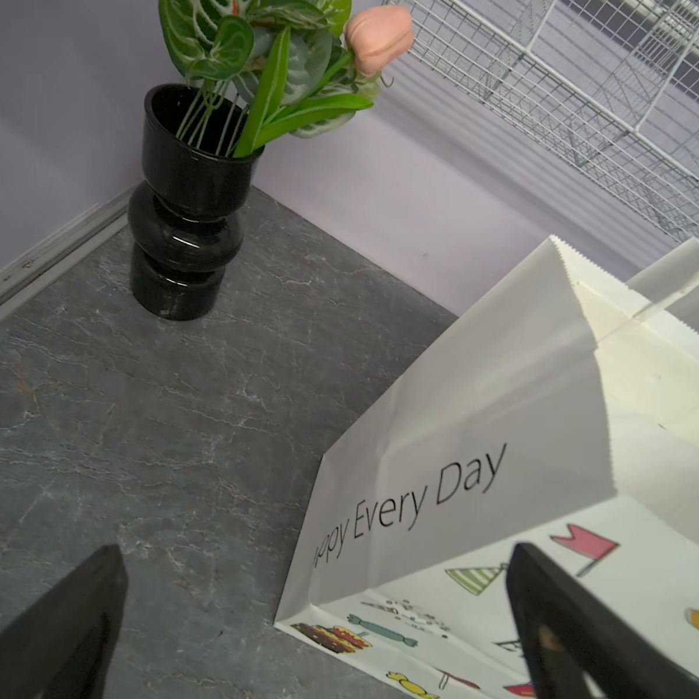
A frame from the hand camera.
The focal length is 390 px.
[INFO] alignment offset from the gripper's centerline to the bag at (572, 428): Right 93 mm; up 1 mm.
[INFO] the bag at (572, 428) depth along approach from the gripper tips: 48 mm.
